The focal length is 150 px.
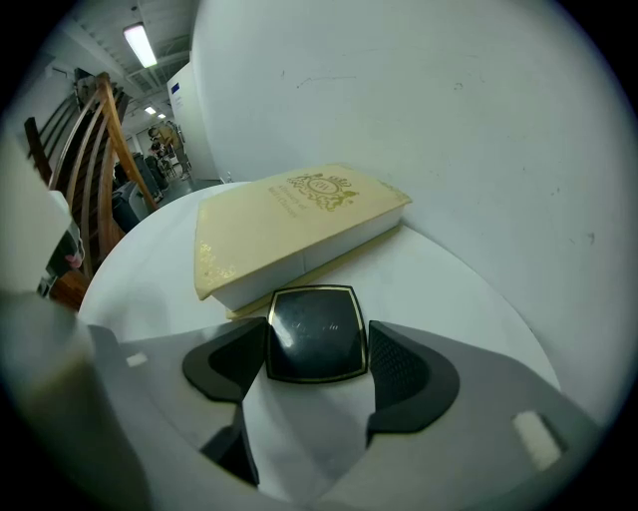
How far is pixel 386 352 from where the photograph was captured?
64mm

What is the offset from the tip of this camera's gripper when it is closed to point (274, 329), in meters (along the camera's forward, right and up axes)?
(-0.008, -0.025, -0.004)

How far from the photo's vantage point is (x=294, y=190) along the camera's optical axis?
0.537ft

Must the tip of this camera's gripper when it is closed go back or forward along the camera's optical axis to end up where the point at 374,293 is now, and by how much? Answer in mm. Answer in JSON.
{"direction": "forward", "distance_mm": 25}

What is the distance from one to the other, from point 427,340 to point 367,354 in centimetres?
4.8

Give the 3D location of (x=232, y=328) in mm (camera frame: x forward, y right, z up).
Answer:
(61, -41, -37)

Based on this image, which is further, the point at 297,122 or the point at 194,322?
the point at 297,122

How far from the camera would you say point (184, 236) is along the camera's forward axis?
0.190 m

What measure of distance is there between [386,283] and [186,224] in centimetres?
31.3

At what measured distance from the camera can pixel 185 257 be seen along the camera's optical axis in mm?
162

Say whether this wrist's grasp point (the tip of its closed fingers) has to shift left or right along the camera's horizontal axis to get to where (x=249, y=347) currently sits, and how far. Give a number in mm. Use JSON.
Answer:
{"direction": "left", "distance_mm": 28}

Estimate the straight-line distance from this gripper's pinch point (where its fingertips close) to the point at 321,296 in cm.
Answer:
2.0

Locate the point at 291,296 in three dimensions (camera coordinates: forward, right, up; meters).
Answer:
(0.112, -0.021, -0.036)

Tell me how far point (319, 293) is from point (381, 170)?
0.182m

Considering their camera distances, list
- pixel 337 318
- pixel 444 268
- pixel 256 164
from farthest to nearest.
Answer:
pixel 256 164
pixel 444 268
pixel 337 318

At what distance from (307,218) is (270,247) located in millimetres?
42

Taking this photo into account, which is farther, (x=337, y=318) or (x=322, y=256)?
(x=322, y=256)

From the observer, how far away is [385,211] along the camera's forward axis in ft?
0.449

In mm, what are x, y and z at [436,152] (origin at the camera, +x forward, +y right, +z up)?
(119, 124, 105)

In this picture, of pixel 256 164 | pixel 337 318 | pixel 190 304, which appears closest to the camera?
pixel 337 318

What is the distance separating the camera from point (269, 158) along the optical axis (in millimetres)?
426

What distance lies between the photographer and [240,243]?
11.0 cm

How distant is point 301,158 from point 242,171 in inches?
27.05

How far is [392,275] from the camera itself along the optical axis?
14.3 centimetres

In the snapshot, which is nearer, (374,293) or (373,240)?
(374,293)

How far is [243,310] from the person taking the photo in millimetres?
117

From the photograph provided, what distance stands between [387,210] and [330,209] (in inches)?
2.22
